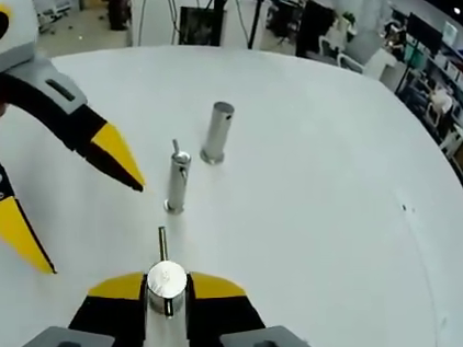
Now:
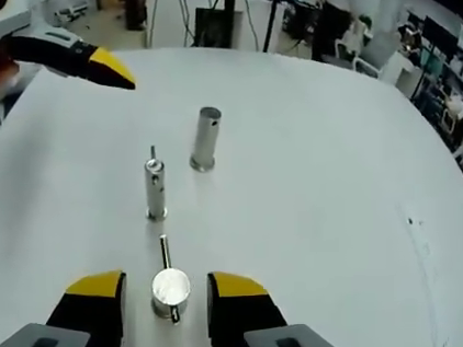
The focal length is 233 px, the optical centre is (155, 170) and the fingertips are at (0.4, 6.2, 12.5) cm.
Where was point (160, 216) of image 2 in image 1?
[179, 207]
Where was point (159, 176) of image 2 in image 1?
[186, 168]
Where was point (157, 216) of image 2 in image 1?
[176, 207]
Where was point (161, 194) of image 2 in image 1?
[184, 186]
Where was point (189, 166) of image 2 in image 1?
[200, 159]
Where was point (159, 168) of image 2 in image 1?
[187, 160]
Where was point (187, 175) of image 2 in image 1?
[199, 168]
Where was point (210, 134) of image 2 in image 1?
[222, 128]
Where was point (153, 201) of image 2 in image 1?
[173, 193]
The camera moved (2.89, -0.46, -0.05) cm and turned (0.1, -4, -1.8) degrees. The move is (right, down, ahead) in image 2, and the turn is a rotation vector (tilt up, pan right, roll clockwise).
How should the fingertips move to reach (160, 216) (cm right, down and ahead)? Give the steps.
In image 1: (179, 207)
Lens distortion: small
Without the rotation = (179, 207) rotated by (-0.1, 4, 1.8) degrees = (194, 209)
Shift in x = 194 - 160 = 34 px
Pixels from centre = 194 - 155 = 39 px
Depth = (focal length * move right - pixels from centre * move ahead) / shift = (233 * 2.89 - 39 * (-0.05)) / 34 = (673.37 - (-1.95)) / 34 = 675.32 / 34 = 19.9 cm
Right of the camera = (x - centre x) * depth / focal length = (160 - 155) * 19.9 / 233 = 0.4 cm
Down from the camera = (y - centre y) * depth / focal length = (216 - 170) * 19.9 / 233 = 3.9 cm
From the fingertips = (right, down, depth) - fingertips = (0.4, 3.9, 19.9) - (0.4, 6.2, 12.5) = (0.0, -2.3, 7.4) cm
Would the fingertips close on that exact spot? no
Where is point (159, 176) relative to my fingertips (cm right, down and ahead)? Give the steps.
In image 1: (186, 168)
Lens distortion: small
Without the rotation = (186, 168) rotated by (-0.1, 4, 1.8) degrees = (203, 170)
Shift in x = 203 - 159 = 44 px
Pixels from centre = 203 - 155 = 48 px
Depth = (focal length * move right - pixels from centre * move ahead) / shift = (233 * 2.89 - 48 * (-0.05)) / 44 = (673.37 - (-2.4)) / 44 = 675.77 / 44 = 15.4 cm
Right of the camera = (x - centre x) * depth / focal length = (159 - 155) * 15.4 / 233 = 0.3 cm
Down from the camera = (y - centre y) * depth / focal length = (176 - 170) * 15.4 / 233 = 0.4 cm
From the fingertips = (right, down, depth) - fingertips = (0.3, 0.4, 15.4) - (0.4, 6.2, 12.5) = (-0.1, -5.8, 2.9) cm
Would the fingertips close on that exact spot? no
